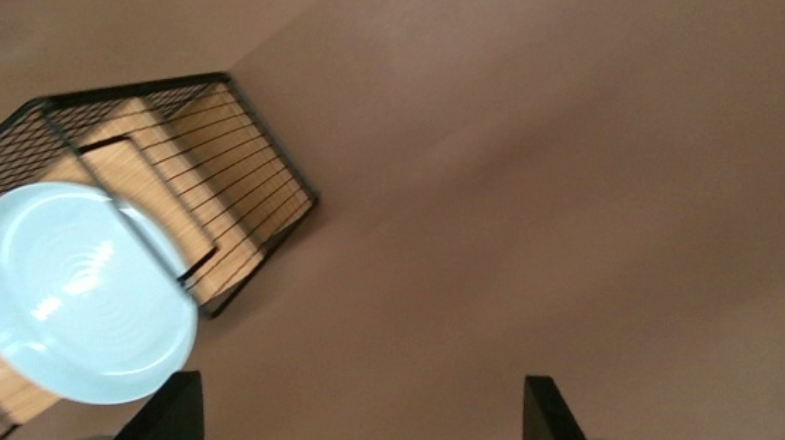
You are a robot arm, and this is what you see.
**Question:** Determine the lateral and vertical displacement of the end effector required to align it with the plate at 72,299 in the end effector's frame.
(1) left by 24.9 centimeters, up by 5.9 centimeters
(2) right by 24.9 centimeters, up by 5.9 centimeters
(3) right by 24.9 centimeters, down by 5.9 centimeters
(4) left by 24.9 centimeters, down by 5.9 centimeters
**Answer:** 4

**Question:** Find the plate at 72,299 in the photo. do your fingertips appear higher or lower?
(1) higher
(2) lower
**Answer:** 2

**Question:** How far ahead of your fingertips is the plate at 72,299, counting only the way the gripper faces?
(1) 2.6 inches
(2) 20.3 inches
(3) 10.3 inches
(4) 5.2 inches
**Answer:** 3

